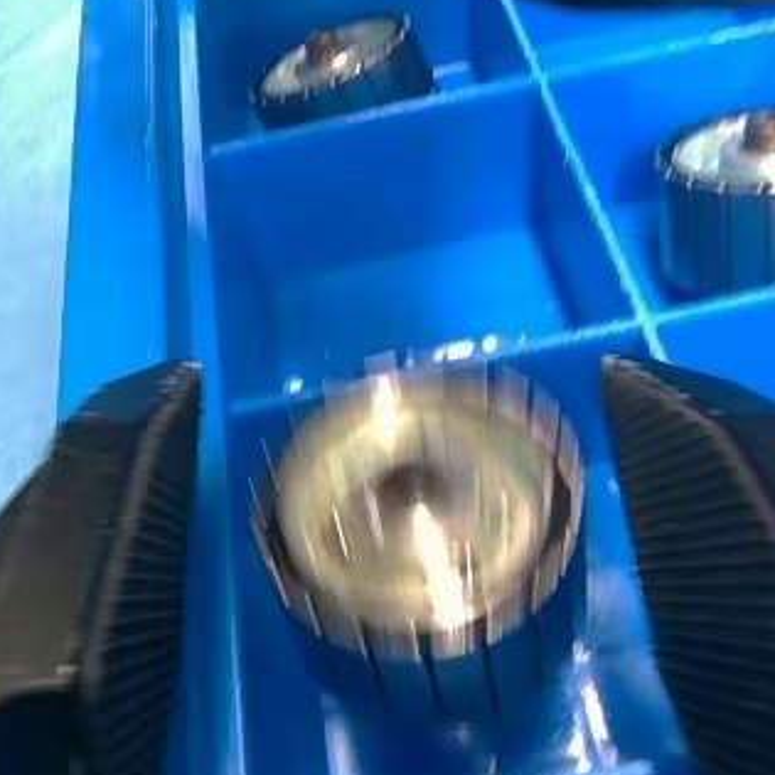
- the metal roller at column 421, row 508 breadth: 3.4 cm
